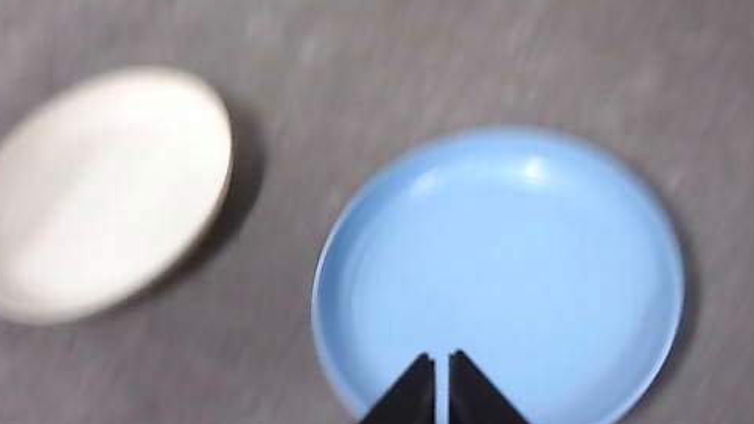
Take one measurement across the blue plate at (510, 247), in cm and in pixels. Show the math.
Physical span ≈ 20.1 cm
Edge pixels: (313, 303), (682, 280)
Apparent span = √((682 − 313)² + (303 − 280)²) = 370 px
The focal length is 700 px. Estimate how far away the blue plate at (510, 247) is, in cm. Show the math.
Depth = focal length × physical span / apparent span = 700 × 20.1 / 370 = 38.0 cm
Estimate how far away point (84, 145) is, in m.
0.525
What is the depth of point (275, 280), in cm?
43.9
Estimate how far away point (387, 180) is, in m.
0.434
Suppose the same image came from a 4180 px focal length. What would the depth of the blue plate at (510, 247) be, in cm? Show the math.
Depth = focal length × physical span / apparent span = 4180 × 20.1 / 370 = 227.1 cm
